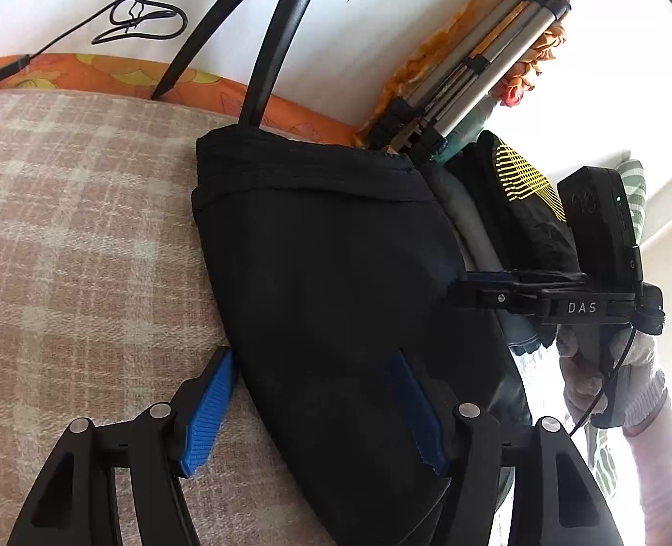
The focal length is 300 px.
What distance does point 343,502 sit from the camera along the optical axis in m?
0.094

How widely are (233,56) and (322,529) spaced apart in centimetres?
34.5

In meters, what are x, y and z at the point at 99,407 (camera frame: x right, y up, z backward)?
(-0.084, -0.049, -0.073)

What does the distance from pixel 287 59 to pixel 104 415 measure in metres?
0.300

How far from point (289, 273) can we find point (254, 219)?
29mm

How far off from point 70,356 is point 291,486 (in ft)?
0.334

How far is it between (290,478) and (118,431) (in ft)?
0.238

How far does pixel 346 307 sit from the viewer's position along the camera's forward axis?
132 millimetres

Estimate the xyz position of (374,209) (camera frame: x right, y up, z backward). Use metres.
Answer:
(0.022, 0.036, -0.162)

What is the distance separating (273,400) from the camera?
106mm

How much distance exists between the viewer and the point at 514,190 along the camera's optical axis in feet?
0.942

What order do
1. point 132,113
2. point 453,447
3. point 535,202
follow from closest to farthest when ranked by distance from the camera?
1. point 453,447
2. point 132,113
3. point 535,202

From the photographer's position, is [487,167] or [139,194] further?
[487,167]

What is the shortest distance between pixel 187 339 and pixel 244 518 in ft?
0.255

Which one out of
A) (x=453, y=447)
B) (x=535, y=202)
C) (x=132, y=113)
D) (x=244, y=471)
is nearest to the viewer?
(x=453, y=447)

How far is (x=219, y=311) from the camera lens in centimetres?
11.9

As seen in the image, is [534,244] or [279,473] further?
[534,244]

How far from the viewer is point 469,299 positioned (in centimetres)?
15.4

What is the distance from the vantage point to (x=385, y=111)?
0.884 feet

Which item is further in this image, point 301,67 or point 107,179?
point 301,67

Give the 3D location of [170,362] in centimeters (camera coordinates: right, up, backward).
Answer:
(-6.4, -3.5, -9.9)

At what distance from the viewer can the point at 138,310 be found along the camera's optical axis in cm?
10.0

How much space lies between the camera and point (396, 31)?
0.702 ft
